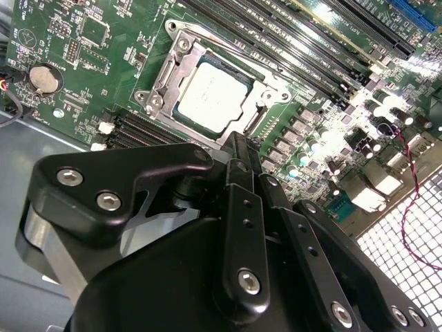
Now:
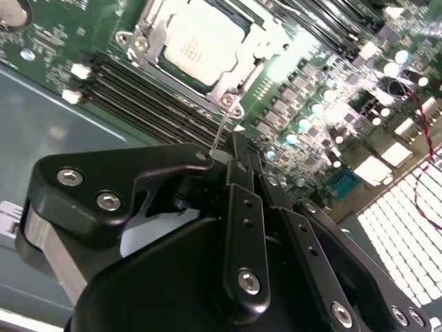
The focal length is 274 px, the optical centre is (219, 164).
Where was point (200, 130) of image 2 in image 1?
hidden
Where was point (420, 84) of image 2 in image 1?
[406, 123]
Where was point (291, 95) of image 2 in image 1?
[291, 137]
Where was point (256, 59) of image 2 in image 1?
[259, 108]
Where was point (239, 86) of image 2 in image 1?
[245, 131]
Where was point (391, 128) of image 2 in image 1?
[383, 159]
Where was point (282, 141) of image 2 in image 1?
[286, 173]
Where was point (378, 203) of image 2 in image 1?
[375, 228]
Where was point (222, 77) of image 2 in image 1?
[229, 124]
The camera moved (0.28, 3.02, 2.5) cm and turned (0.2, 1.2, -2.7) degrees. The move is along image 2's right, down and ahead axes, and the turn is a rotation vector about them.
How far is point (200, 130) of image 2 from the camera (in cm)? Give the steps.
Match in image 1: hidden, so can't triangulate
Depth ≈ 21.4 cm
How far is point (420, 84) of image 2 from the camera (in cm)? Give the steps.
Match in image 1: (406, 123)
Lens distortion: small
With the camera's turn undone = (406, 123) rotated by (-0.2, -1.2, 2.7) degrees = (399, 133)
Parallax in y = 133 − 84 = 49 px
Pixels from centre = 133 − 164 = -31 px
Depth = (focal length × move down − pixels from centre × move ahead) / parallax = (274 × 3.02 − (-31) × 2.5) / 49 = (827.48 − (-77.5)) / 49 = 904.98 / 49 = 18.5 cm
